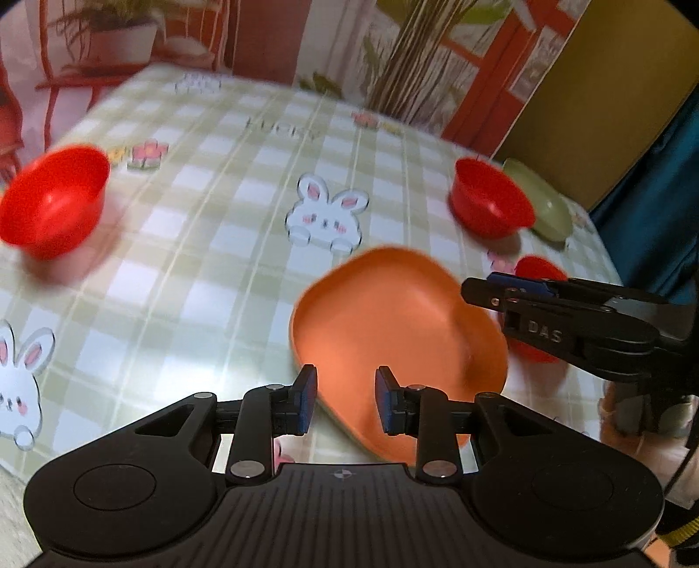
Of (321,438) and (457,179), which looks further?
(457,179)

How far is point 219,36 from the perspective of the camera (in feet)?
1.183

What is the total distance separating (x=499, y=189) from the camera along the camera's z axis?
0.359 meters

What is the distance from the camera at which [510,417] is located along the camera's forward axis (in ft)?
0.249

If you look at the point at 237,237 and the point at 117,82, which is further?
the point at 117,82

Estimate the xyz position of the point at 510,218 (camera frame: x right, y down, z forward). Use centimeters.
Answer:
(21.4, -8.5, 36.1)

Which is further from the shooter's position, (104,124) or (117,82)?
(117,82)

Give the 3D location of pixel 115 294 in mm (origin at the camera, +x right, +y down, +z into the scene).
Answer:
(-163, 6, 192)

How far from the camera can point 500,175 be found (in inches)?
13.76

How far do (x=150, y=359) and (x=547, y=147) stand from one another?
0.643 meters

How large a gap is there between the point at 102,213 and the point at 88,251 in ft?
0.137

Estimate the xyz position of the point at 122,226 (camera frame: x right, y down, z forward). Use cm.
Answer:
(-18.2, -5.0, 22.1)

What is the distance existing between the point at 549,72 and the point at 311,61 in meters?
0.380

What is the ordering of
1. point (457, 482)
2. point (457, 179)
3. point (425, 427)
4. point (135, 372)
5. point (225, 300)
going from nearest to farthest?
point (457, 482) → point (425, 427) → point (135, 372) → point (225, 300) → point (457, 179)

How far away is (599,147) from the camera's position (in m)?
0.414

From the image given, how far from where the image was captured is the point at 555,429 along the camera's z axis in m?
0.062

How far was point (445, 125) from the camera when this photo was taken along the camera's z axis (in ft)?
1.577

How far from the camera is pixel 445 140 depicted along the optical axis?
18.21 inches

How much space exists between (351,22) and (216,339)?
1.466ft

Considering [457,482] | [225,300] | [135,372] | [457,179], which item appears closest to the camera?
[457,482]

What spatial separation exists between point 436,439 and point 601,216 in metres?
0.761

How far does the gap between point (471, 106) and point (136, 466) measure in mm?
567

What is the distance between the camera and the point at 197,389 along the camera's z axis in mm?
180
